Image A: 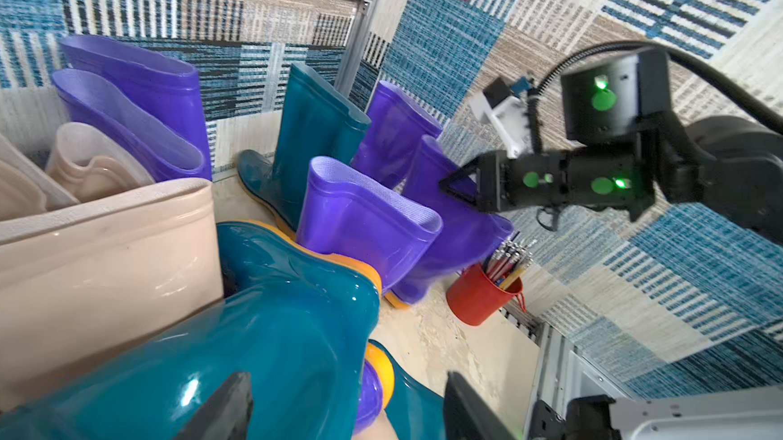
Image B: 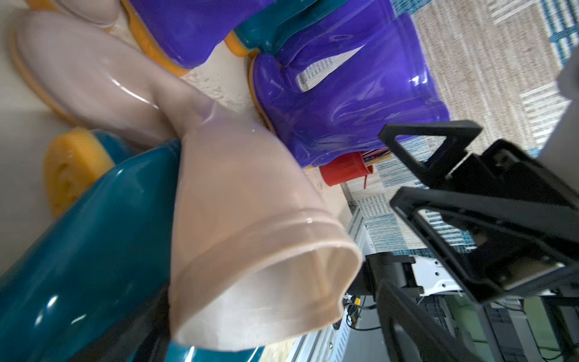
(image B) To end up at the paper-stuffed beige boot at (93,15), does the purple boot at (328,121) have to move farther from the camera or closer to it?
Closer.
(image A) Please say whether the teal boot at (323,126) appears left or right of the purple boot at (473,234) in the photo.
Left.
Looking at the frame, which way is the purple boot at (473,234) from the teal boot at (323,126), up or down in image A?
Down.
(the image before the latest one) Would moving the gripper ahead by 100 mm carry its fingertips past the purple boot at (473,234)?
No.
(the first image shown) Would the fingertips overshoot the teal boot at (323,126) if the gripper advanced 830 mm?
Yes.
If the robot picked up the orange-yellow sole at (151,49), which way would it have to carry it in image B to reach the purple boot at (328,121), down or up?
Down.
